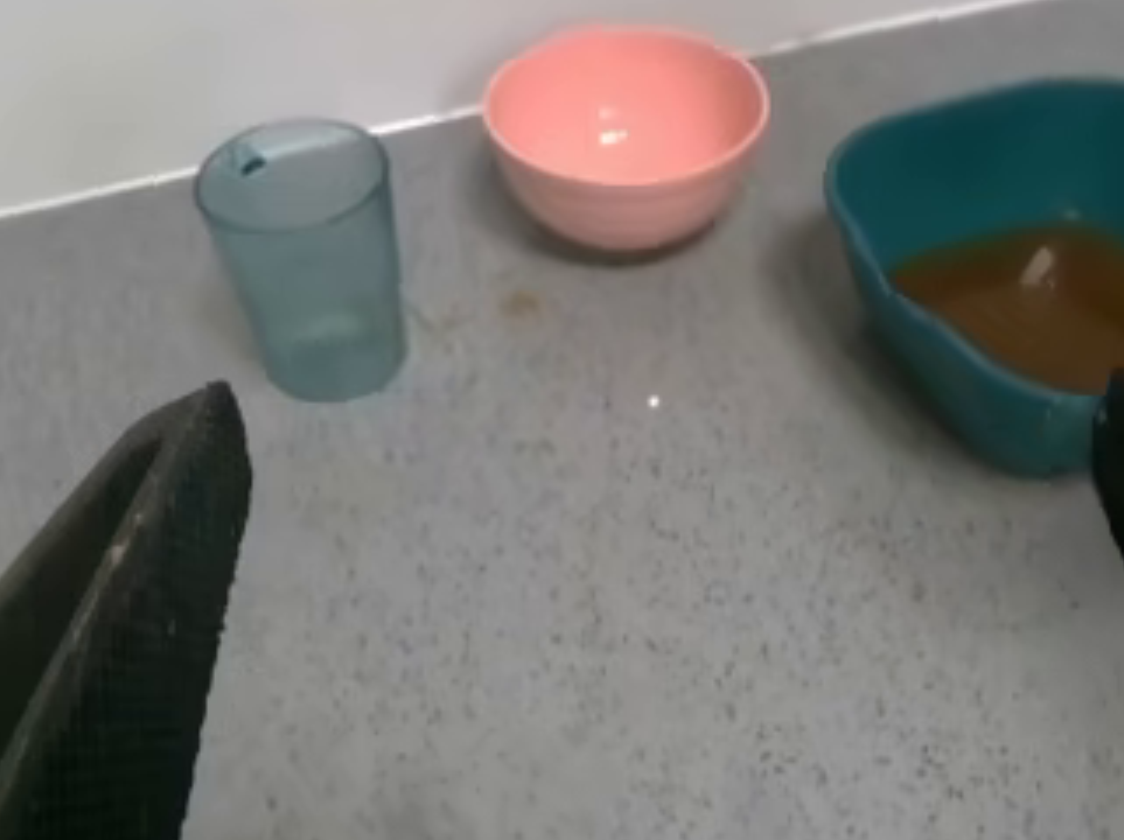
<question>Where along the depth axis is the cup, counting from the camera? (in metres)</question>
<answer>0.482</answer>
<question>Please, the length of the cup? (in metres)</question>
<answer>0.128</answer>
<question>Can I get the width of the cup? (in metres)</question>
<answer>0.076</answer>
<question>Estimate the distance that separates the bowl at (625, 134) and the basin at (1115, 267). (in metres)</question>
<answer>0.271</answer>
